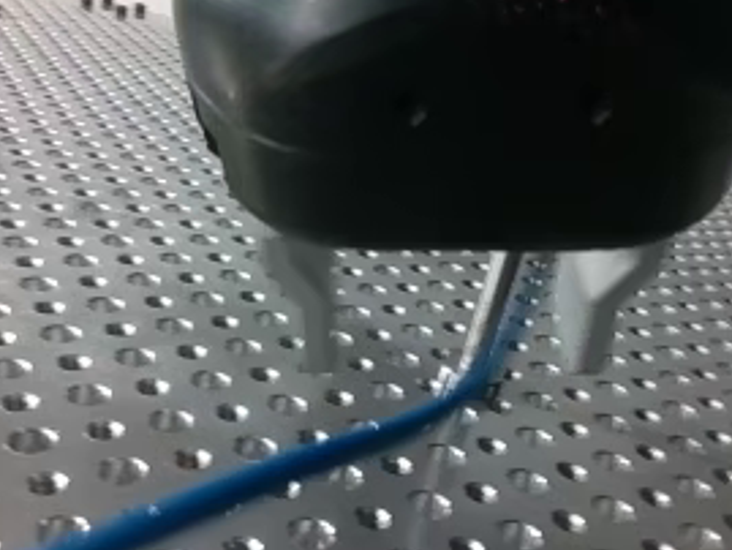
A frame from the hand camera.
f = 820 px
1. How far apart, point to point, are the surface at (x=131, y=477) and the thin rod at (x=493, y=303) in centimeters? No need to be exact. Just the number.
10
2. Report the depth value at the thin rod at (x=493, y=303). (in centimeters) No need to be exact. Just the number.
22
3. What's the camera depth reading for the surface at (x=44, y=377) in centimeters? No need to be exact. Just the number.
19
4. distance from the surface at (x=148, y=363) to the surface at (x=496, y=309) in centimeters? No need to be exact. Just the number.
9
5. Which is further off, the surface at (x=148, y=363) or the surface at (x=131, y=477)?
surface at (x=148, y=363)
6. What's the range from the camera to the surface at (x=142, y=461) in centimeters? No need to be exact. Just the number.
17
